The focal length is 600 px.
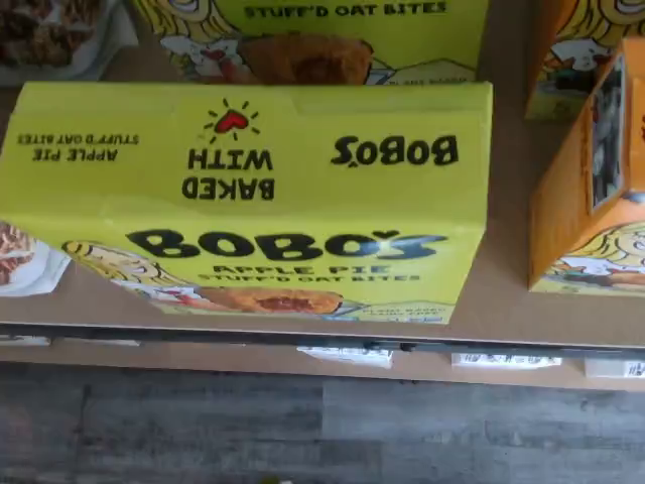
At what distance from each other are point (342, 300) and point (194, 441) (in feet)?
2.83

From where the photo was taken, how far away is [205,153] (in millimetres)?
188

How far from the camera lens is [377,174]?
0.591 feet

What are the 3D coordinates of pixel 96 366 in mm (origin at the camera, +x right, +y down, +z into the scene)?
(-421, 203, 1097)

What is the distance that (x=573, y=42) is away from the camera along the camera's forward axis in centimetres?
27.0

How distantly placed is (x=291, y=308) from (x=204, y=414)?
82.6cm

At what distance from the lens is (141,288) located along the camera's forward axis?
10.90 inches

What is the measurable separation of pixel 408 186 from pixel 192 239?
0.238 feet

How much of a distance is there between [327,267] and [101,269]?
0.10 meters

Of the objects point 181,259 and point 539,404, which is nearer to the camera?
point 181,259

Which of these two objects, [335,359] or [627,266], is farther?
[335,359]

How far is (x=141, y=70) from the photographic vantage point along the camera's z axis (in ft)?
1.24

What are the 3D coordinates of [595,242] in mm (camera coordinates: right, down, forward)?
(97, -4, 225)

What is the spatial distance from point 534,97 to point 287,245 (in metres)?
0.19

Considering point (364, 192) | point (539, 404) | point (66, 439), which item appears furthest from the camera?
point (66, 439)

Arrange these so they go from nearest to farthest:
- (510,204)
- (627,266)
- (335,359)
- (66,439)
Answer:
(627,266)
(510,204)
(335,359)
(66,439)

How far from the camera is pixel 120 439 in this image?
3.476 feet

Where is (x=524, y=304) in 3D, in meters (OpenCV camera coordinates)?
(0.100, 0.026, 0.316)

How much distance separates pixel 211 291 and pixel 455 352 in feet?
0.54

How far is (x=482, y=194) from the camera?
0.18 metres

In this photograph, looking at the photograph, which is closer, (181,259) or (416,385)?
(181,259)

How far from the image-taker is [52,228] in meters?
0.20

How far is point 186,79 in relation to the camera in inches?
12.85
